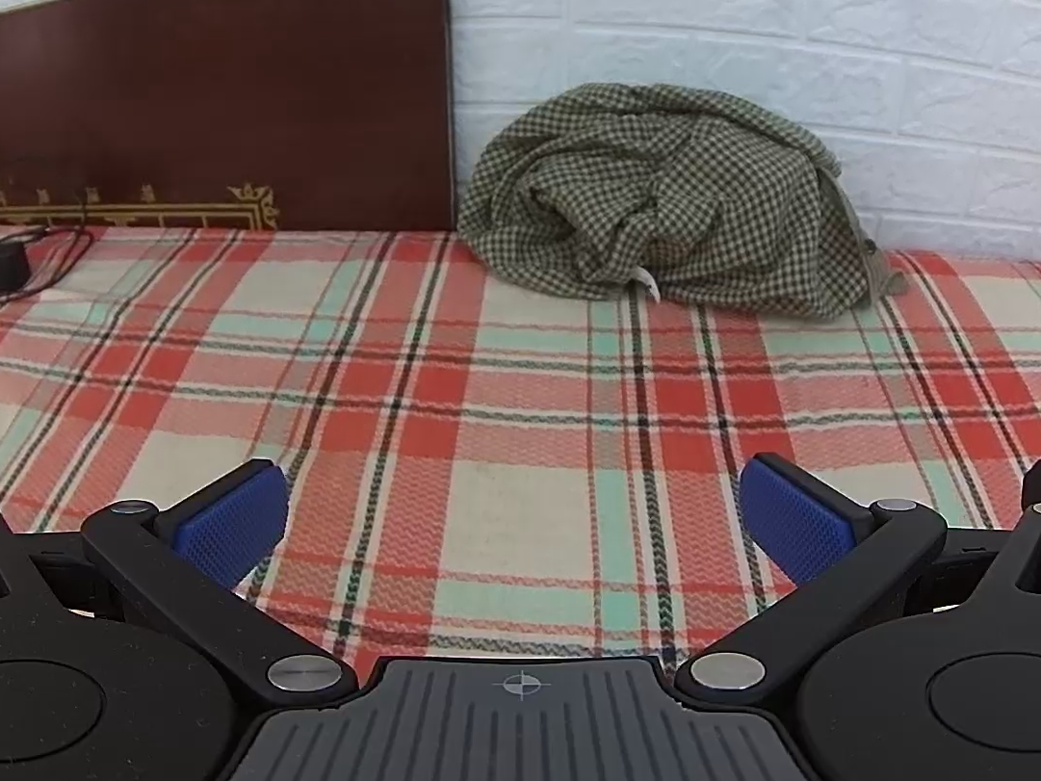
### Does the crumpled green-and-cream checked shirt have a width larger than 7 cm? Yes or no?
yes

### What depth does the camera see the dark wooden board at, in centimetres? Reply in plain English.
Around 59.9 cm.

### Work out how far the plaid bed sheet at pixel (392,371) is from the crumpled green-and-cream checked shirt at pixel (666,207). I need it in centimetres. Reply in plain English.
Around 21.1 cm.

